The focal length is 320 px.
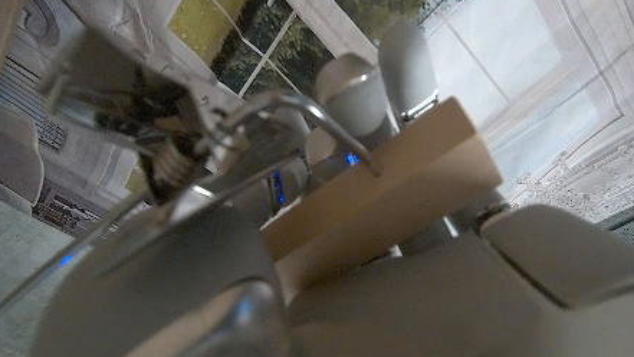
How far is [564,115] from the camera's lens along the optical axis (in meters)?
0.424

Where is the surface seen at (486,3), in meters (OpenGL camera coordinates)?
(0.186, 0.176, -0.335)

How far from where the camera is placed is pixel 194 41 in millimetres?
459

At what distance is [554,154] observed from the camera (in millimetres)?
458

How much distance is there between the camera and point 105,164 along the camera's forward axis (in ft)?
2.123

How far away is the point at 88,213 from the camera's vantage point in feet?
2.358

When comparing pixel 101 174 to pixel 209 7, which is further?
pixel 101 174

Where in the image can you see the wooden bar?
(386,196)

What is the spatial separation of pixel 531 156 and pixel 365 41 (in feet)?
0.999

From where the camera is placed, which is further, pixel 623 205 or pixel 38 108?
pixel 38 108

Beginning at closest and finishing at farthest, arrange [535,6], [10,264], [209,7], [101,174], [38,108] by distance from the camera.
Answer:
[535,6], [209,7], [38,108], [101,174], [10,264]

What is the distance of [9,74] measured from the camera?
1.830 ft

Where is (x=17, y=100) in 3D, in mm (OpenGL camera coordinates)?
(-506, 123, -590)

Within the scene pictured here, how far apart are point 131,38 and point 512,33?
0.523 meters

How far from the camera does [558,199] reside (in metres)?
0.512

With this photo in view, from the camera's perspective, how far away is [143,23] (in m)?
0.471

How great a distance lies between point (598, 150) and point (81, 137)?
0.871m

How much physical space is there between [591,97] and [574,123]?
3.7 cm
